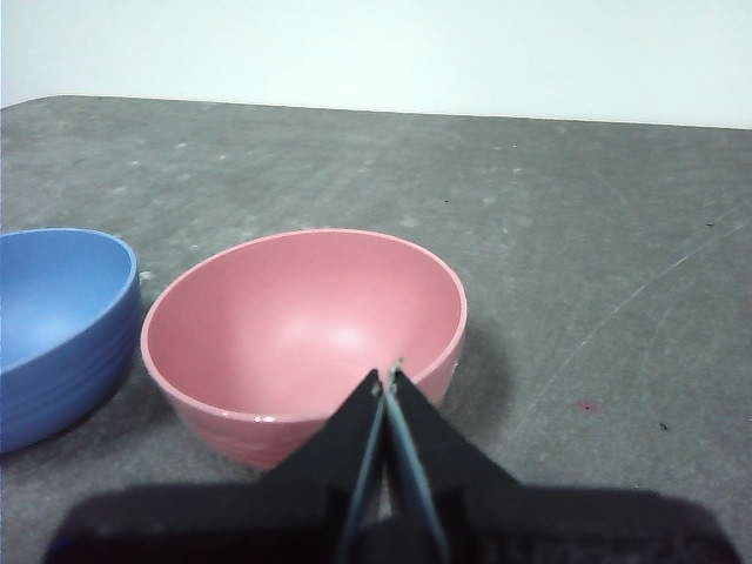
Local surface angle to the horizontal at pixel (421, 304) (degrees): 69 deg
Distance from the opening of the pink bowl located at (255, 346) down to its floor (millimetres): 68 mm
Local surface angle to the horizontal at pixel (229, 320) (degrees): 66 deg
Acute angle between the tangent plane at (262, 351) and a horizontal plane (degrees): 46 deg
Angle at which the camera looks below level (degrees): 33 deg
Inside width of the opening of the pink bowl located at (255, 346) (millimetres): 144 mm
